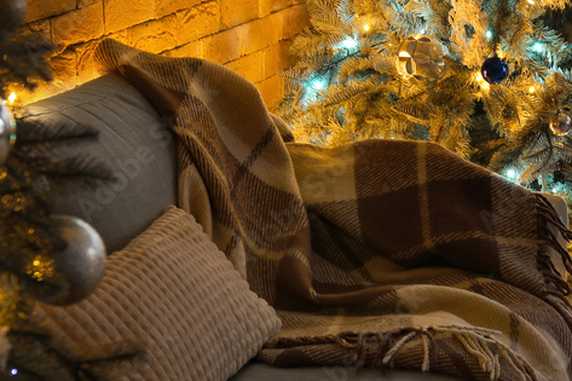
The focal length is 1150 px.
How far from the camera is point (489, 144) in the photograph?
2880 mm

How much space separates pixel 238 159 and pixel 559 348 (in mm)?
744

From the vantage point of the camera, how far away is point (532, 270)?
2.29 m

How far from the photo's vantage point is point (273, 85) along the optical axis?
3274mm

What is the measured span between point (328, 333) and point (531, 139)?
93cm

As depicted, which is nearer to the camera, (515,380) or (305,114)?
(515,380)

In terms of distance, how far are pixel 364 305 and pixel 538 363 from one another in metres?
0.36

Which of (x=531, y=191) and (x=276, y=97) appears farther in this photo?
(x=276, y=97)

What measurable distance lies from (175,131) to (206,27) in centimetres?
71

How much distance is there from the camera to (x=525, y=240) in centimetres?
233

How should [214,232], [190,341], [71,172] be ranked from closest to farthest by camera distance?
[71,172] → [190,341] → [214,232]

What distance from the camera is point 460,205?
2.36 m

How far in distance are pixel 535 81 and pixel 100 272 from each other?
75.8 inches

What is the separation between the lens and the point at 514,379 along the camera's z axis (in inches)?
75.9

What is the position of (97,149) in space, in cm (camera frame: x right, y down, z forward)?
(-32, -7, 201)

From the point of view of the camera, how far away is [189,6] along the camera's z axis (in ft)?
9.25

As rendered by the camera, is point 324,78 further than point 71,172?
Yes

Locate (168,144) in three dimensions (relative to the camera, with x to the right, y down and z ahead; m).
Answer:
(-0.22, -0.09, 2.24)

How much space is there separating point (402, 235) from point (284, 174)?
275 mm

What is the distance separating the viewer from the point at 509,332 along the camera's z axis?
2.07 metres

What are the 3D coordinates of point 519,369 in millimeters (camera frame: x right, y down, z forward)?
(401, 309, 1950)

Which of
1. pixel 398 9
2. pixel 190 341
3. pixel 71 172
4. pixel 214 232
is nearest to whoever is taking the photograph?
pixel 71 172

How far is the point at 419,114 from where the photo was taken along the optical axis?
282 cm
